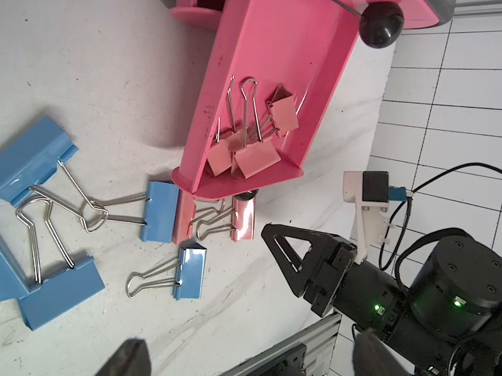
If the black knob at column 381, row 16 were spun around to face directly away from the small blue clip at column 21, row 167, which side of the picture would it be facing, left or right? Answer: right
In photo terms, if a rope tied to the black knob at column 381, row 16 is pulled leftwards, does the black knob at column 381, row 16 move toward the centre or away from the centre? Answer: toward the centre
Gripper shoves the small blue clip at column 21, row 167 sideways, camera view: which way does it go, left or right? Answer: left
